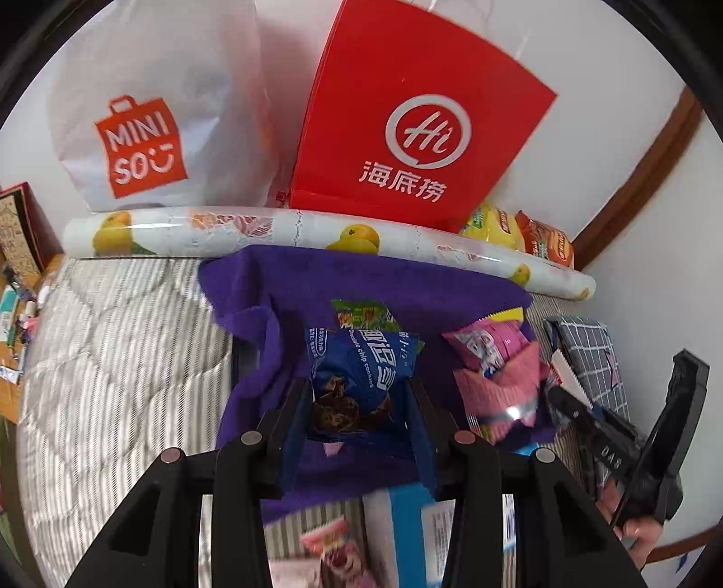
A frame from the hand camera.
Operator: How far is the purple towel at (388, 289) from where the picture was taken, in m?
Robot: 0.288 m
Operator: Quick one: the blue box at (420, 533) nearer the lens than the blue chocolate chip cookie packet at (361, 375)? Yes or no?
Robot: No
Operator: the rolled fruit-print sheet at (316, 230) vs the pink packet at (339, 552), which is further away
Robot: The rolled fruit-print sheet
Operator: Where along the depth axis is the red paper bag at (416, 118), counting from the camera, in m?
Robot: 0.202 m
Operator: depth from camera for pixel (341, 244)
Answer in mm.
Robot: 256 mm
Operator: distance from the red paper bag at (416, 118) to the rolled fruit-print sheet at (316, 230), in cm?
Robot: 14.3 cm
